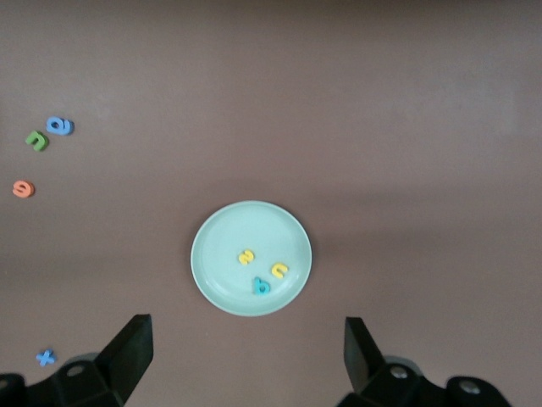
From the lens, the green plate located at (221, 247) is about 55.2 centimetres away.
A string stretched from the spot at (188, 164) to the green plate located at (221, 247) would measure 14.6 centimetres.
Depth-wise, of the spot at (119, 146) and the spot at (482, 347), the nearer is the spot at (119, 146).
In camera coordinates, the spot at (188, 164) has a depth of 52.9 centimetres.
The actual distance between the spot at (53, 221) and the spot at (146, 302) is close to 20.0 centimetres.
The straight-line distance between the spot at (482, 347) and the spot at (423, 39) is 58.1 centimetres.
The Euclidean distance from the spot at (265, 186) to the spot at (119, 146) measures 24.0 centimetres.
